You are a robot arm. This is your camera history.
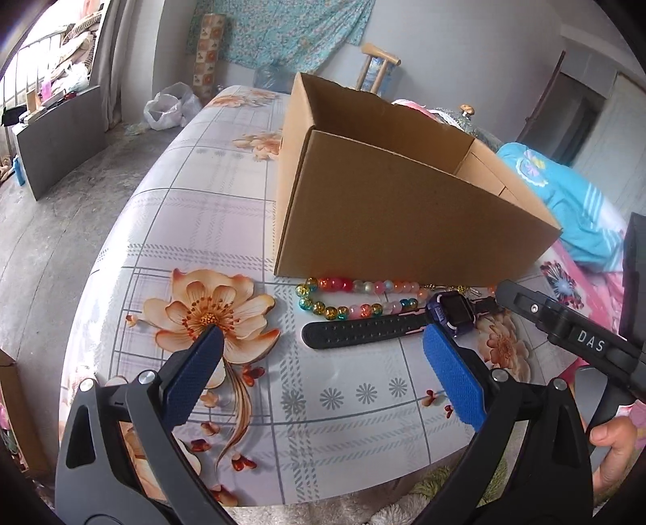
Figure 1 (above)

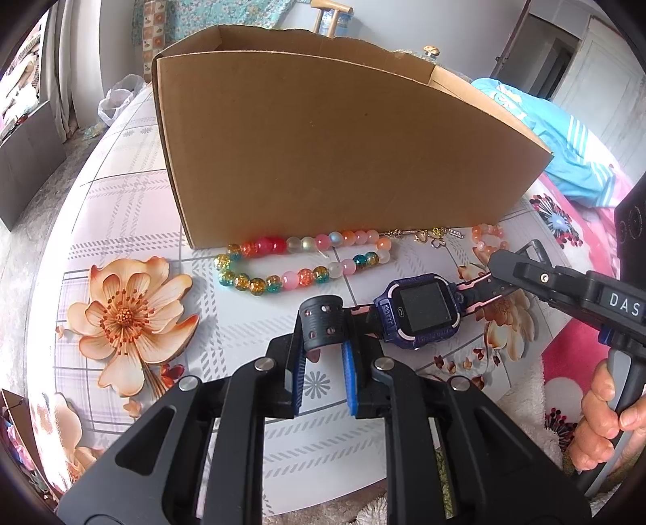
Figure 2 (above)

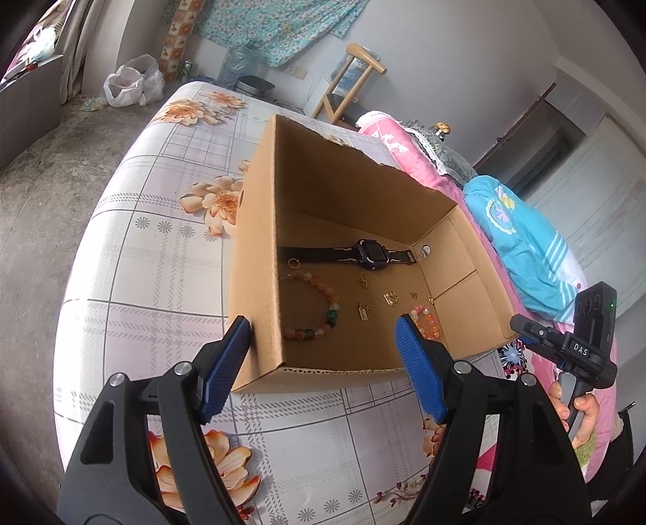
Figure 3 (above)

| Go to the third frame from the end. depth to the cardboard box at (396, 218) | 14.7 cm |
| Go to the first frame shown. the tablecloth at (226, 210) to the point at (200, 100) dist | 190.6 cm |
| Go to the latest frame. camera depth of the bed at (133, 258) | 16.8 cm |
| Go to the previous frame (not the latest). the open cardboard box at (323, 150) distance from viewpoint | 10.4 cm |
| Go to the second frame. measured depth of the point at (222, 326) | 11.9 cm |
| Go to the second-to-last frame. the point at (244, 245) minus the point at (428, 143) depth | 3.0 cm |
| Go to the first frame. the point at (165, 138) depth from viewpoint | 109.0 cm |
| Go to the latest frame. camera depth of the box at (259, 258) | 13.7 cm |
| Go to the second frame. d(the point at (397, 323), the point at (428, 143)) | 9.8 cm |
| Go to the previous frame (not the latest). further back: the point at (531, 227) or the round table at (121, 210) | The point at (531, 227) |
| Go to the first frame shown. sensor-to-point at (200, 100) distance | 145.0 cm |
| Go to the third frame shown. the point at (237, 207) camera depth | 26.4 cm |
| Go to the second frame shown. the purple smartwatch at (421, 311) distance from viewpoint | 12.9 cm |
